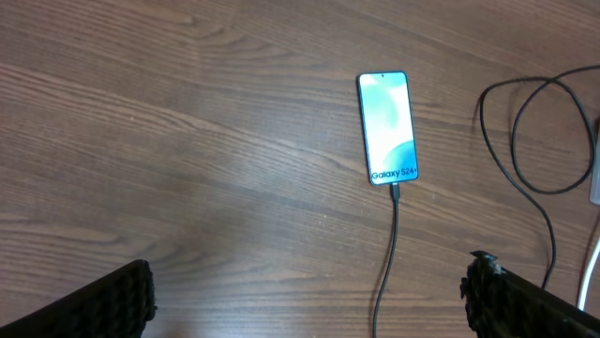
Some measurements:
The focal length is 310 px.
Measured end to end, the phone at (390, 145) is approximately 15.7 cm.
The depth of the phone at (390, 145) is 43.0 cm.
